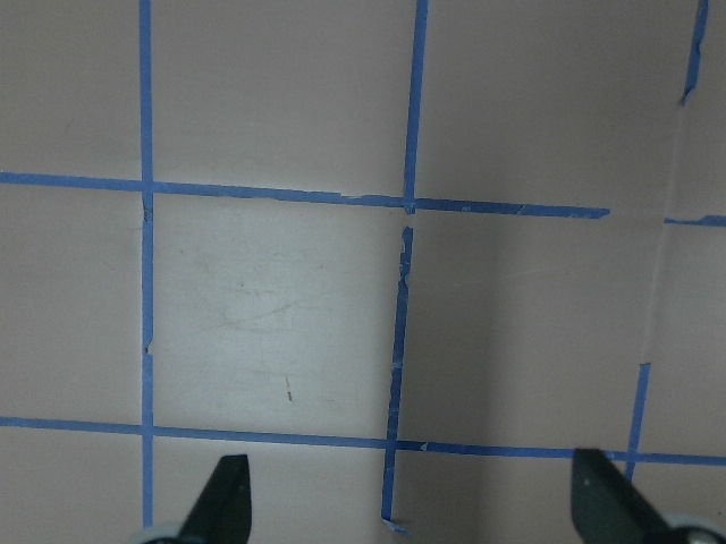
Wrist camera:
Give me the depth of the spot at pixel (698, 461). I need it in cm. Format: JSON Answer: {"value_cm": 52.8}
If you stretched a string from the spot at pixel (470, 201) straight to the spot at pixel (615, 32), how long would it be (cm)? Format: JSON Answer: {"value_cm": 19.1}
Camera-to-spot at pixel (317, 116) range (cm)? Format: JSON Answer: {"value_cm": 47.1}
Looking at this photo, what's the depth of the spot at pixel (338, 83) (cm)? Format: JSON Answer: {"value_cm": 46.6}
